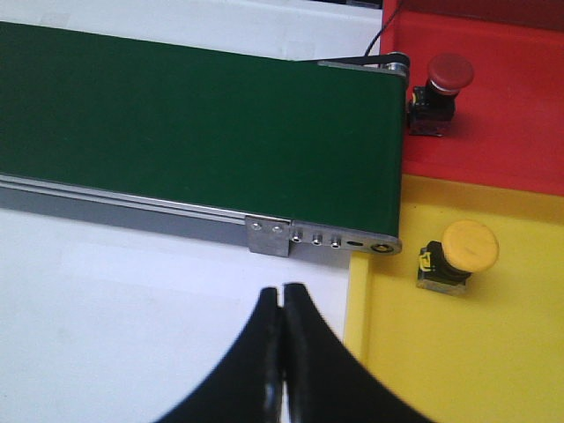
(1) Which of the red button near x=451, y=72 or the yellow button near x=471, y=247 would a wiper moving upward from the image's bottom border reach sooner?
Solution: the yellow button
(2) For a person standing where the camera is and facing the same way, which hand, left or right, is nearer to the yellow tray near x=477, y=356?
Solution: right
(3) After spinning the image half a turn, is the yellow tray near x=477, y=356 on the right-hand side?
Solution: no
